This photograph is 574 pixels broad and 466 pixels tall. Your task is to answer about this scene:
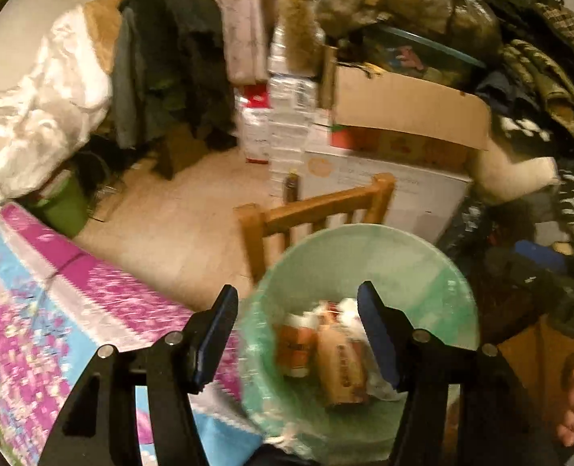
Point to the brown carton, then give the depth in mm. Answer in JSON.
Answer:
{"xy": [341, 370], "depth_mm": 269}

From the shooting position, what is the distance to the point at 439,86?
0.388 metres

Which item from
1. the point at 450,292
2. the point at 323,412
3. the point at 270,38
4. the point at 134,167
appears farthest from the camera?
the point at 134,167

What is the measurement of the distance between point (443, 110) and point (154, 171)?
145.2cm

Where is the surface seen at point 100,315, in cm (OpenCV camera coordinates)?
(-22.7, 10.1, 22.3)

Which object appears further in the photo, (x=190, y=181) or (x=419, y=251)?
(x=190, y=181)

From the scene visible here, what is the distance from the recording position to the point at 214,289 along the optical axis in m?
0.841

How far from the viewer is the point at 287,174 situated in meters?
1.022

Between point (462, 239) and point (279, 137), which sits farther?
point (279, 137)

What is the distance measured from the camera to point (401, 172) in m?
0.583

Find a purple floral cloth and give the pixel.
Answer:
(55, 305)

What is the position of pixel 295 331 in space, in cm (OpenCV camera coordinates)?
(1.0, 12.1, 28.5)

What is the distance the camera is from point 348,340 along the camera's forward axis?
304mm

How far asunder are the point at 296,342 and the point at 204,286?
65.1 cm

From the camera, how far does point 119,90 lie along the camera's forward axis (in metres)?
0.698

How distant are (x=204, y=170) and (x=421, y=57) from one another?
1186 mm

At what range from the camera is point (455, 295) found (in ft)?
0.778

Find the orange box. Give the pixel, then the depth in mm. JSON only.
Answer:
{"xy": [294, 348], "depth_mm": 275}

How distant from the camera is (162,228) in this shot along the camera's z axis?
1016 millimetres

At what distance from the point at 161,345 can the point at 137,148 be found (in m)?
1.684
